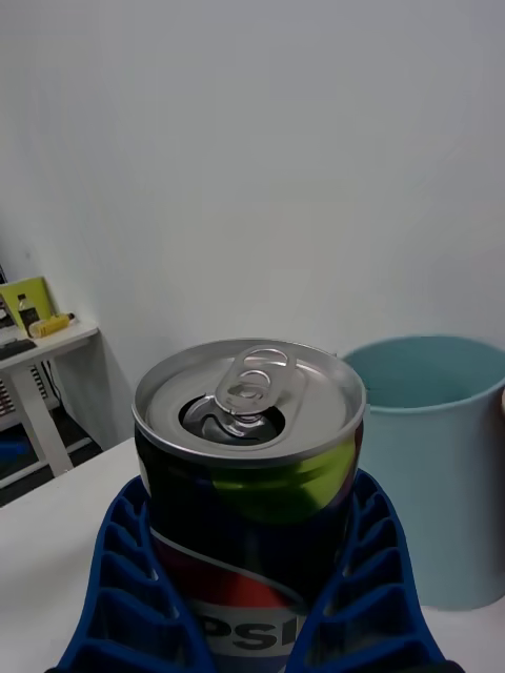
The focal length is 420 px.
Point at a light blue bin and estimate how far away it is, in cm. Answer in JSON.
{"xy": [436, 428], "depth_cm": 31.9}
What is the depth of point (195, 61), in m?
0.60
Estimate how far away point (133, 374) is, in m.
1.45
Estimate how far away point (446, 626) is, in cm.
37.4
